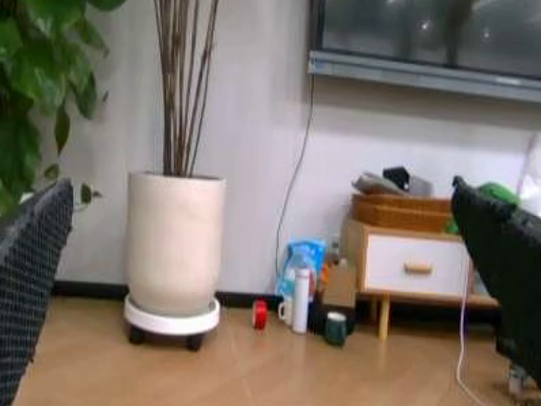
<question>What is the distance between the camera and point (456, 159)? Reply in plain English.</question>
<answer>I'd estimate 2.41m.</answer>
<question>Less than 2.4m between the lens and point (238, 344)? Write 1 for yes and 0 for no.</question>
<answer>1</answer>
<question>Range to point (337, 258)? Reply in plain English.</question>
<answer>The camera is 2.20m from point (337, 258).</answer>
